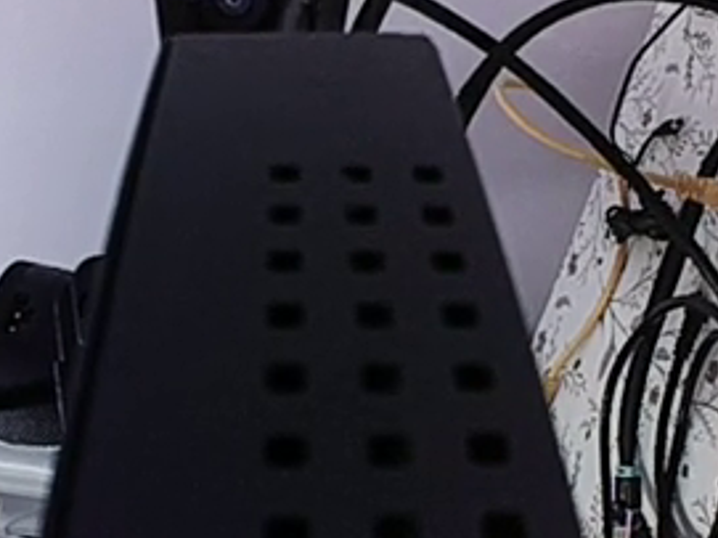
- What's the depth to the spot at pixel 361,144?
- 7.0cm
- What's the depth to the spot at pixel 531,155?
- 67.5cm
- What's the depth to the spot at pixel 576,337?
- 59.8cm
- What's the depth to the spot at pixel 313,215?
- 6.3cm
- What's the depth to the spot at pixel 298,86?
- 7.5cm
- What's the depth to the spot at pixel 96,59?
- 65.1cm
